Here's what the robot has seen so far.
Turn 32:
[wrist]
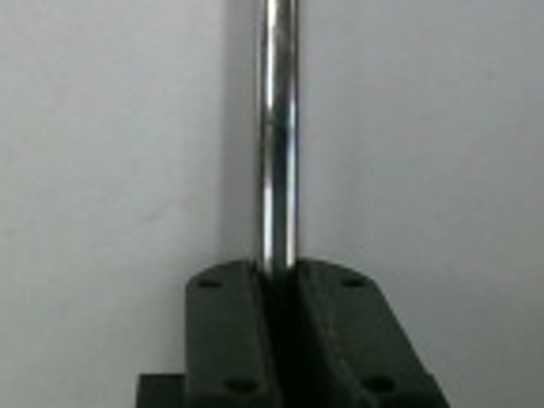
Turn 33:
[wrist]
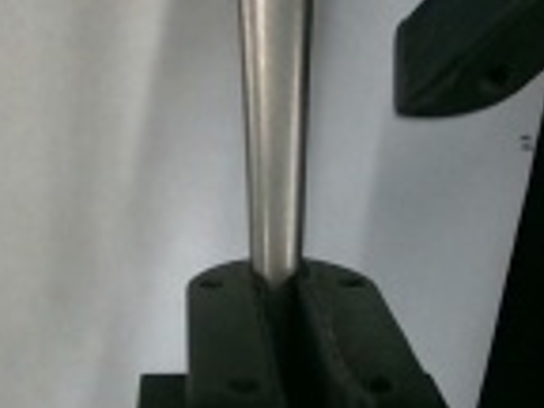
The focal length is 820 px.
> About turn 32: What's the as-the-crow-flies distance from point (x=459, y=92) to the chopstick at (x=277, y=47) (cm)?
The vector from point (x=459, y=92) to the chopstick at (x=277, y=47) has a length of 2.5 cm.
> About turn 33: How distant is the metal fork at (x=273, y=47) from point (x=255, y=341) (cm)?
The straight-line distance between point (x=255, y=341) and the metal fork at (x=273, y=47) is 3.2 cm.
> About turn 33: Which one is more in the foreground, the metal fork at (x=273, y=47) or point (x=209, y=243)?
Looking at the metal fork at (x=273, y=47) and point (x=209, y=243), what sits nearer the lens is the metal fork at (x=273, y=47).
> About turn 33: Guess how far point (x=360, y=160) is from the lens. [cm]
Seen from the camera, point (x=360, y=160) lies at a depth of 15.2 cm.
